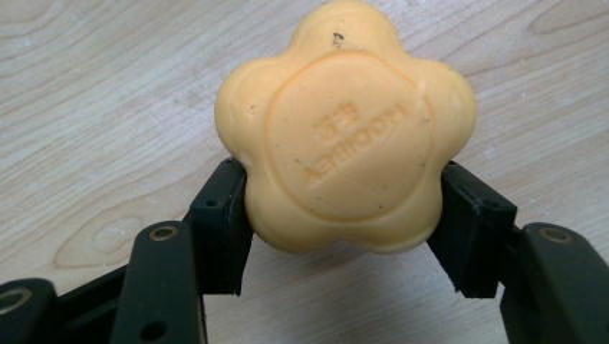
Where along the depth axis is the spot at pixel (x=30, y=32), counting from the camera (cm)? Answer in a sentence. The spot at pixel (x=30, y=32) is at a depth of 12.8 centimeters.
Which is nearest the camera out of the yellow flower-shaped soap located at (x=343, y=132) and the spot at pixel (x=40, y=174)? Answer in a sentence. The yellow flower-shaped soap located at (x=343, y=132) and the spot at pixel (x=40, y=174) differ in depth, and the closer of them is the yellow flower-shaped soap located at (x=343, y=132).
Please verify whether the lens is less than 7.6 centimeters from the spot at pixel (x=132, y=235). no
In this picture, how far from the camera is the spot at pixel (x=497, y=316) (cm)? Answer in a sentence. Looking through the camera, the spot at pixel (x=497, y=316) is about 12.5 centimeters away.
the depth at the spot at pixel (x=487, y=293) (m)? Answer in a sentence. The depth of the spot at pixel (x=487, y=293) is 0.076 meters.
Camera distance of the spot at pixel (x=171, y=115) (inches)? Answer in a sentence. The spot at pixel (x=171, y=115) sits 5.0 inches from the camera.
